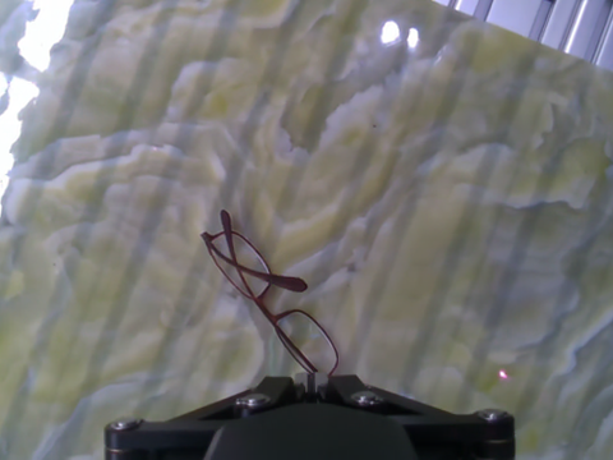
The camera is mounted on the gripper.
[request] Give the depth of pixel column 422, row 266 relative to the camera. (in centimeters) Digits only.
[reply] 38.7
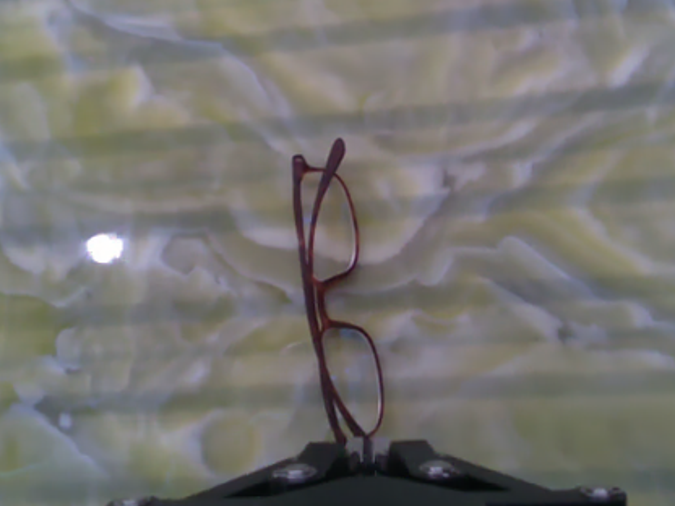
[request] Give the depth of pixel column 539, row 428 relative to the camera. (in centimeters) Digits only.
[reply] 30.1
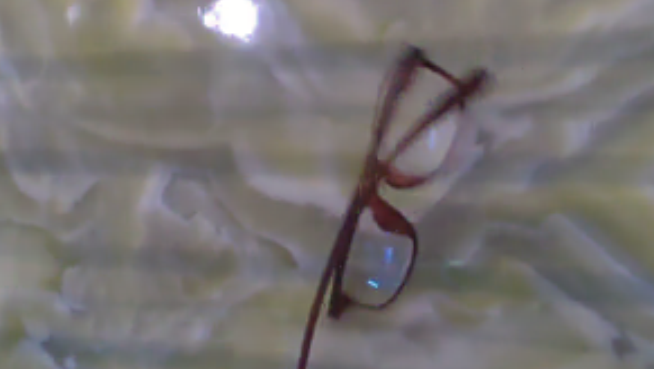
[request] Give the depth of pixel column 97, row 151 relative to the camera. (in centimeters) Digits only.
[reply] 41.4
